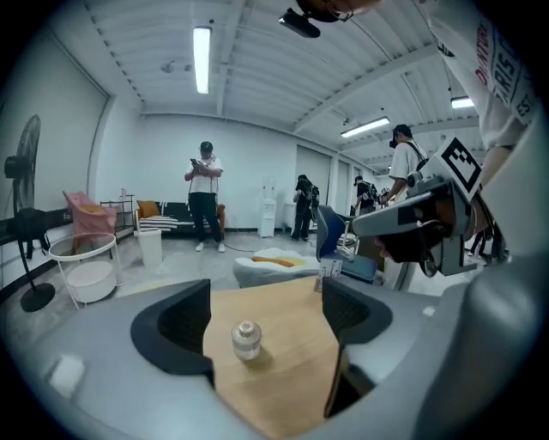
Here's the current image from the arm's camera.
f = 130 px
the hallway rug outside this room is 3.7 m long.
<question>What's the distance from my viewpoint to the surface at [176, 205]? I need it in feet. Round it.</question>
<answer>8ft</answer>
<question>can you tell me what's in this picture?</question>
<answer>a fisheye view from a gripper shows a small clear bottle on a wooden table, with people standing around a bright white room behind it.</answer>
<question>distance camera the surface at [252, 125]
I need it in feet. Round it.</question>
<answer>10ft</answer>
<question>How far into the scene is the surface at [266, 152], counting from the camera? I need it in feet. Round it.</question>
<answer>11ft</answer>
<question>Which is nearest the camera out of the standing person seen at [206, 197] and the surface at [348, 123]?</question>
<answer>the standing person seen at [206, 197]</answer>
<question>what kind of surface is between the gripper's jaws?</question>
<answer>it's a light wood-coloured tabletop.</answer>
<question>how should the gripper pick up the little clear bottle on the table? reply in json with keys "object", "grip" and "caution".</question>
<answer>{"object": "small clear bottle", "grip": "close the jaws gently around the sides of its body", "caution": "keep it upright and don't squeeze too hard"}</answer>
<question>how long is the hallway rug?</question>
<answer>3.7 m long</answer>
